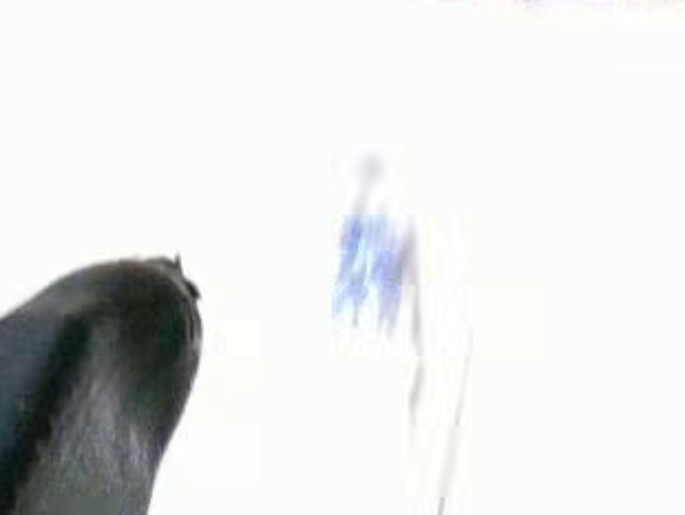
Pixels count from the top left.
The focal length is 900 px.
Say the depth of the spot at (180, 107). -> 847 millimetres
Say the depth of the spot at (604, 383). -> 623 millimetres
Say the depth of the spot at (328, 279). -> 732 millimetres
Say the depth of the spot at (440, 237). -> 705 millimetres
